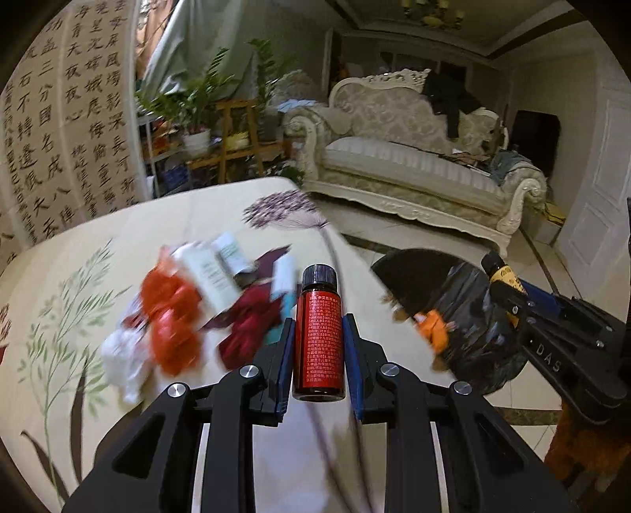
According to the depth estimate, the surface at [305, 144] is 1508 mm from the camera.
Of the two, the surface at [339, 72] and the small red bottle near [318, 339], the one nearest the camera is the small red bottle near [318, 339].
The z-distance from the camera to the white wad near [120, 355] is 114 mm.
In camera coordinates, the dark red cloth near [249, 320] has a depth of 169 mm.
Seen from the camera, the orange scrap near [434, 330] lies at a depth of 300 mm.
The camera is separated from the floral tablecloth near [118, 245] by 261 mm.
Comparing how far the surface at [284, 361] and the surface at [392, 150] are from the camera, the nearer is the surface at [284, 361].
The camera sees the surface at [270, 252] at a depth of 263 mm.
